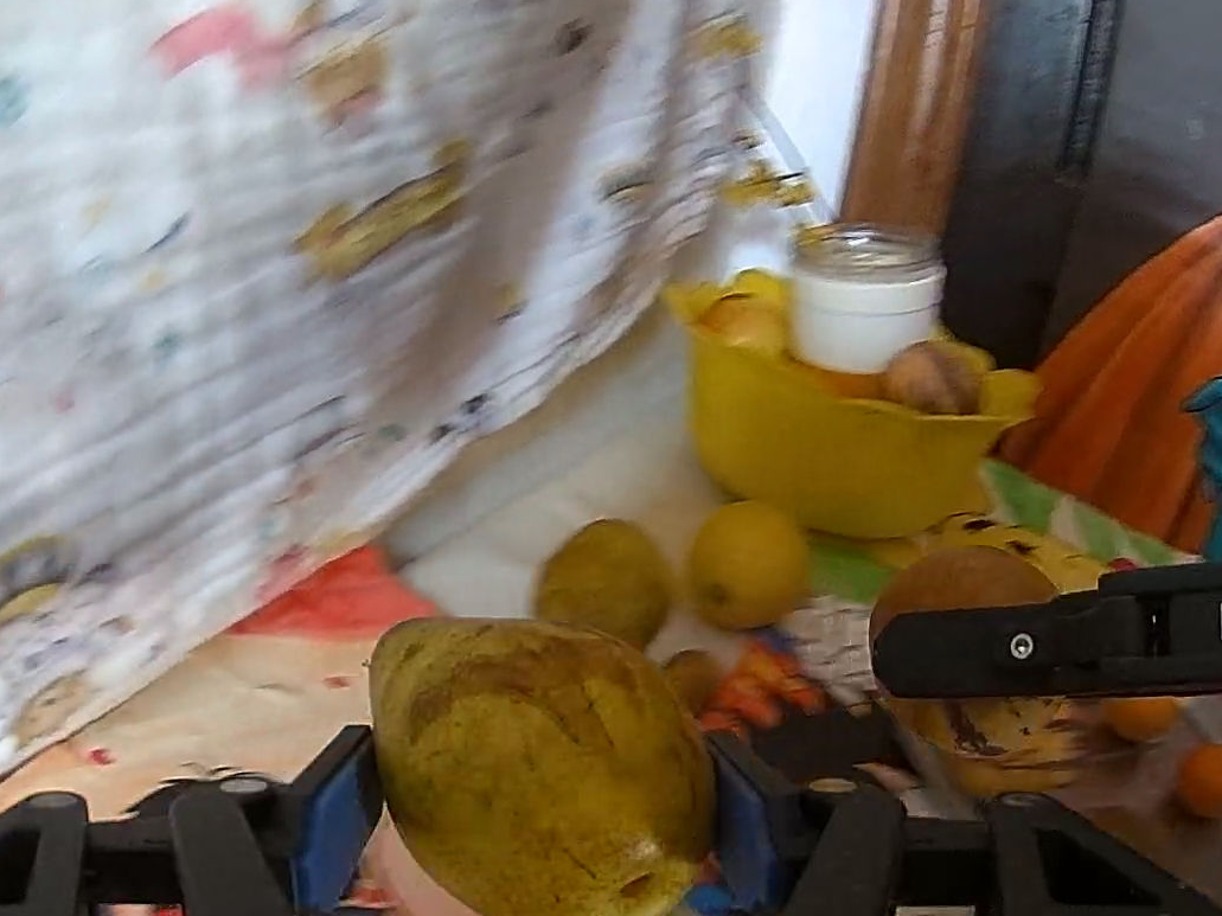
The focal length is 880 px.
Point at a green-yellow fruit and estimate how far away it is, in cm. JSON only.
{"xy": [545, 773], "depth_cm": 11.5}
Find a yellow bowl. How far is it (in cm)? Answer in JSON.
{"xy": [856, 467], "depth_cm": 41.0}
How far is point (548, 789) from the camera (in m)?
0.114
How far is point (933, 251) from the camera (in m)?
0.408
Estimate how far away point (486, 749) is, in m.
0.117
